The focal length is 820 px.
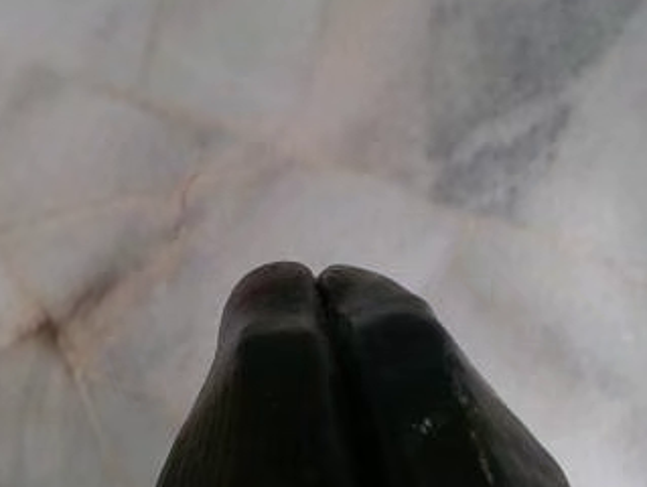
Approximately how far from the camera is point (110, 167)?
718 millimetres

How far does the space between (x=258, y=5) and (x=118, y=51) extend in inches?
5.38

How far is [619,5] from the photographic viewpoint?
28.84 inches

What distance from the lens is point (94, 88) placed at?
2.412 ft

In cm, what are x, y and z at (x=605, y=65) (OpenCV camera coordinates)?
(23.7, -15.1, 72.1)

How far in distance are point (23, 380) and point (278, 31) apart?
15.08 inches

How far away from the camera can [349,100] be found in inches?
28.44

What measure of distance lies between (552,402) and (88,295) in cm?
39.3

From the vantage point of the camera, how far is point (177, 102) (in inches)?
28.69

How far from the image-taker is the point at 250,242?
0.700 metres

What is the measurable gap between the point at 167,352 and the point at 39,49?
1.033 feet

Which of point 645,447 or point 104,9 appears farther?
point 104,9

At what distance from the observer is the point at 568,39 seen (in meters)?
0.727

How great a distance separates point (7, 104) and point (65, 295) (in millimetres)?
194

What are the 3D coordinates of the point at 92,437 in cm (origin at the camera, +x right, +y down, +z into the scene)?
(-19.4, 16.2, 66.7)

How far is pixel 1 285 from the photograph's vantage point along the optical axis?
69.7 centimetres

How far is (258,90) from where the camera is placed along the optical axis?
728mm

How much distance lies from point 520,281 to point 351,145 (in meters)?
0.180

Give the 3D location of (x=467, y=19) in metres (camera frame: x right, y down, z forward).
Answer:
(0.125, -0.197, 0.734)
